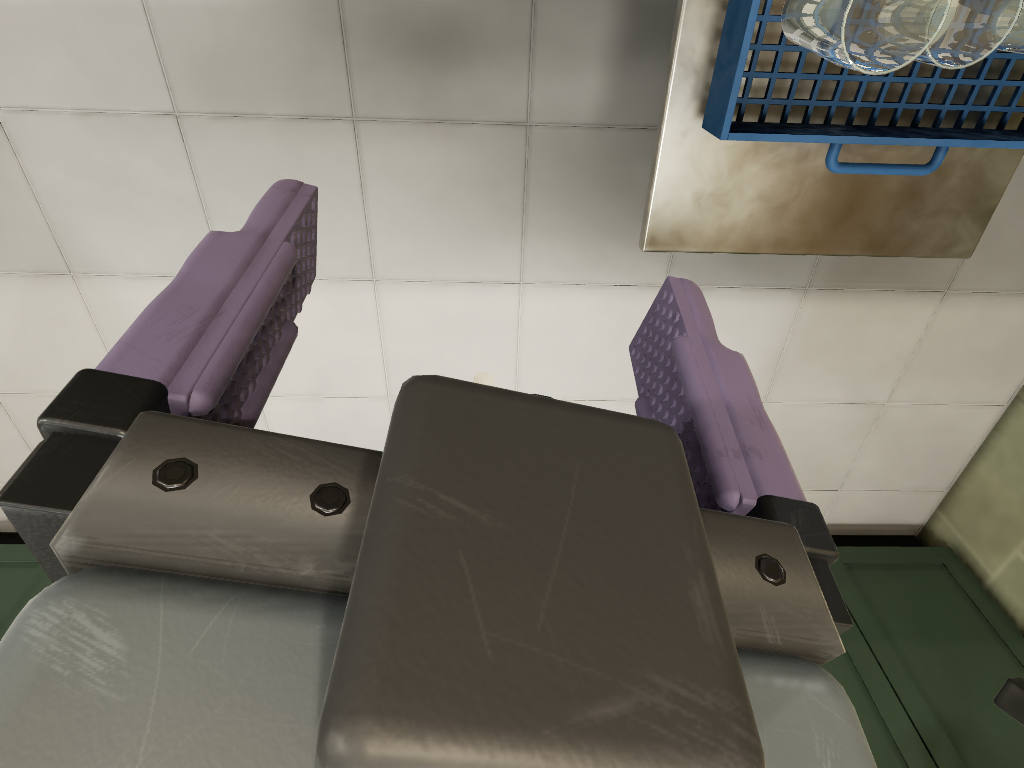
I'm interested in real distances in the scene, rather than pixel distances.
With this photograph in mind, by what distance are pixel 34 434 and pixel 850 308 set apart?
1.936 m

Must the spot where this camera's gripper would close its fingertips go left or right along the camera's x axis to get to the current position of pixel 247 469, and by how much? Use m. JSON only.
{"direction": "left", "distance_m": 0.026}

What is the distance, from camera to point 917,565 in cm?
146.3

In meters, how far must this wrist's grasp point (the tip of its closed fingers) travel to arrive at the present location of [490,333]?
1.058

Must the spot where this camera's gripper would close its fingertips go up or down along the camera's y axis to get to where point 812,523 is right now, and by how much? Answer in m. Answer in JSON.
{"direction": "down", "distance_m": 0.056}

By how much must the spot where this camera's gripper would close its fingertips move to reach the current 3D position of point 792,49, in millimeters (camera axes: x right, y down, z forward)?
(305, -326, 431)

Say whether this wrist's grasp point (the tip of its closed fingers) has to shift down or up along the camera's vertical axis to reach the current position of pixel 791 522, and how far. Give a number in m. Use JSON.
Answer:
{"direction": "down", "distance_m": 0.055}

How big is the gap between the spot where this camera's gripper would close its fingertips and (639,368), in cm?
5.1

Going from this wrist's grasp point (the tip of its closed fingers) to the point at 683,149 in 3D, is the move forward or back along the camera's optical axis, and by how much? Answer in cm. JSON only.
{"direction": "forward", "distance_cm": 52.2}

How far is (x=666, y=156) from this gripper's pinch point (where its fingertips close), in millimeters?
616

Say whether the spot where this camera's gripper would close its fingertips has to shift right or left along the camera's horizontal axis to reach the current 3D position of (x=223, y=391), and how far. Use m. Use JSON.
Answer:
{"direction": "left", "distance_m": 0.042}

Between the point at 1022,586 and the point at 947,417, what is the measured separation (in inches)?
16.82

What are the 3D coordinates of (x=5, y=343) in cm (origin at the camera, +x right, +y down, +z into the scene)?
(-110.6, -8.8, 119.9)

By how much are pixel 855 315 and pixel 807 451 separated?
402 millimetres

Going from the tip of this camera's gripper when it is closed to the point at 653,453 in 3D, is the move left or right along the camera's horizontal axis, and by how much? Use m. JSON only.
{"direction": "right", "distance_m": 0.021}

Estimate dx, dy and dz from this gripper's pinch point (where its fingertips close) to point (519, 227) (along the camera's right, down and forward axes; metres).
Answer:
(0.021, -0.275, 0.916)

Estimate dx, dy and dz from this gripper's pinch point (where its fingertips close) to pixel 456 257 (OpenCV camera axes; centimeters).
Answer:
(-10.6, -22.4, 95.0)

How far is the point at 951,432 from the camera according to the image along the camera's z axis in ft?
4.617

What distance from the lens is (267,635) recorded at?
5.4 centimetres

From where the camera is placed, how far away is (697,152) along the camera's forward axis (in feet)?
2.229
